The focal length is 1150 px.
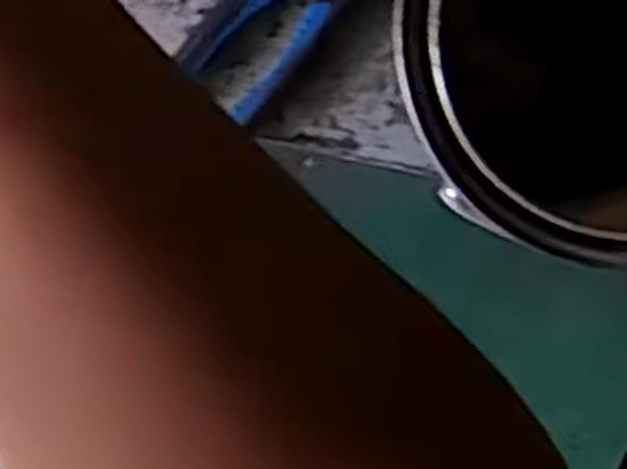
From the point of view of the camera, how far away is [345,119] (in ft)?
1.757

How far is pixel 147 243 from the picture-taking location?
24.1 cm

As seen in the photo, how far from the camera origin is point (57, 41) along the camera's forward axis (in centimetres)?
22.0

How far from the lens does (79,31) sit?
22.0cm

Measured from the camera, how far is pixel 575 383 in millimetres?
1072

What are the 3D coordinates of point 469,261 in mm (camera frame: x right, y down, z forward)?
(152, 26, 1131)

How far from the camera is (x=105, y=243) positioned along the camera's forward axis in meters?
0.238

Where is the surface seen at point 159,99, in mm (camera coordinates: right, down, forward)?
(-31, -27, 231)

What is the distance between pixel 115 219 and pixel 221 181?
23 mm

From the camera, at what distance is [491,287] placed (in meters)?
1.123

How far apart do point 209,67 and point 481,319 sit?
0.657m

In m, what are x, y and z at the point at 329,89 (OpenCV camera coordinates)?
(0.007, -0.068, 0.531)

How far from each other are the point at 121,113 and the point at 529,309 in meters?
0.907

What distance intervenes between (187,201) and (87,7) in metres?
0.046

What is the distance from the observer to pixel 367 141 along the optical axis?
1.760 feet

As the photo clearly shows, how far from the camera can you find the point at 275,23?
0.529m
